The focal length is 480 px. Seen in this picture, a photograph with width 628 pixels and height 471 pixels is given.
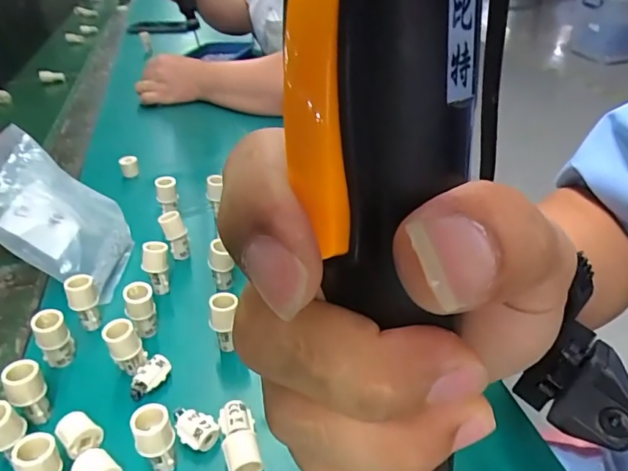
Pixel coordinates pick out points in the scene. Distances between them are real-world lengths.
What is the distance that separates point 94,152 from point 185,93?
19.5 cm

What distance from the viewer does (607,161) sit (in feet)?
0.906

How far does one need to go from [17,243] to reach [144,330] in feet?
0.394

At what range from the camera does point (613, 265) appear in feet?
0.955

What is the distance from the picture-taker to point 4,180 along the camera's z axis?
1.211 feet

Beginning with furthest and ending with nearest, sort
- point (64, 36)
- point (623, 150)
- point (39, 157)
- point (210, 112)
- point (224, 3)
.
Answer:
point (64, 36)
point (224, 3)
point (210, 112)
point (39, 157)
point (623, 150)

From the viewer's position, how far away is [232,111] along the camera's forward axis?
2.356ft

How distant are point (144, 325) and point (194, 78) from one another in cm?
49.3

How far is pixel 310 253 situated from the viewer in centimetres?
7.8

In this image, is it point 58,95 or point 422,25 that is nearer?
point 422,25

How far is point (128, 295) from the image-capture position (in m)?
0.334

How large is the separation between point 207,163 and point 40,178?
0.645 feet

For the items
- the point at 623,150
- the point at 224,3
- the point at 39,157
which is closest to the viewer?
the point at 623,150

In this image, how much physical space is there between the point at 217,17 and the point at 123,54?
232 millimetres

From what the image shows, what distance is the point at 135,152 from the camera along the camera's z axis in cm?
62.4

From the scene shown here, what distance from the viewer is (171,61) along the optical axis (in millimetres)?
736

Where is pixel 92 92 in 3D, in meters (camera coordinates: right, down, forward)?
(-0.370, -0.239, 0.809)

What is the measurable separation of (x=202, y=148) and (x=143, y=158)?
7.3 cm

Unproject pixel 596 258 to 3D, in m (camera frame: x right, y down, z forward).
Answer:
(0.170, 0.014, 0.292)

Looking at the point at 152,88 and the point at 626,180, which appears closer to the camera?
the point at 626,180

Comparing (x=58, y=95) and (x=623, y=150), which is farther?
(x=58, y=95)

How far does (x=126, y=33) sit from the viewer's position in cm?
115.7

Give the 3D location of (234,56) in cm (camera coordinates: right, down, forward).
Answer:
(-16.4, -36.7, 99.6)
